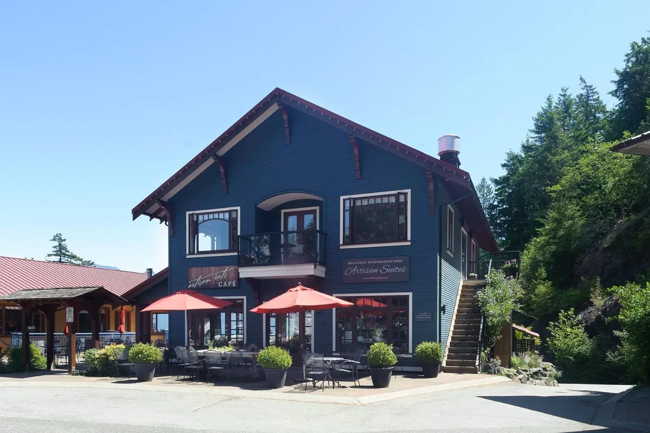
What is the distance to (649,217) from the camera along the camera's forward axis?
26.9 meters

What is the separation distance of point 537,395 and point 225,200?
1251 centimetres

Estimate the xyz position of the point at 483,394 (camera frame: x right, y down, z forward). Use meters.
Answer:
(3.52, 3.97, 12.85)

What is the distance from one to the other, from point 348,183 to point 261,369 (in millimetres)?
6612

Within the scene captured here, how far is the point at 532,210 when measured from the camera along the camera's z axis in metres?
49.4

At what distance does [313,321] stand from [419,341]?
142 inches

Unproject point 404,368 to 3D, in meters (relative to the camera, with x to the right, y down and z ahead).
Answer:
(2.35, 4.52, 17.16)

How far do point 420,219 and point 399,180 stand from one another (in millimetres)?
1409

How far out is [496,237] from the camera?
54.0 metres

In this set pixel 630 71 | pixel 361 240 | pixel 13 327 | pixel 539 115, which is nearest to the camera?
pixel 361 240

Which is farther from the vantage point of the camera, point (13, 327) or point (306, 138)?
point (13, 327)

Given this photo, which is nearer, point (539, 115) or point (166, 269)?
point (166, 269)

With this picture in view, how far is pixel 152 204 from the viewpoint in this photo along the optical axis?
845 inches

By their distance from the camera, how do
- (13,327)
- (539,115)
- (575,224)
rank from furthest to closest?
(539,115) → (575,224) → (13,327)

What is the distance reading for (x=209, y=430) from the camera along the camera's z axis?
9.24m

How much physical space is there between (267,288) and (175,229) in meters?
4.45

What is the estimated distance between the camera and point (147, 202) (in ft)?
70.1

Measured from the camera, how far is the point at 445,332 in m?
18.1

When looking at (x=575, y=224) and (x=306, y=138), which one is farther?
(x=575, y=224)

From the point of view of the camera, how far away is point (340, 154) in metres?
19.2

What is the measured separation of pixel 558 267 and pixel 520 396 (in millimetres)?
24875

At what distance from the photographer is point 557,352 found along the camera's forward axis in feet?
82.9

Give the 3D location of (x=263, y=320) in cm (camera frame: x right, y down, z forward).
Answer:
(-211, 359, 1981)
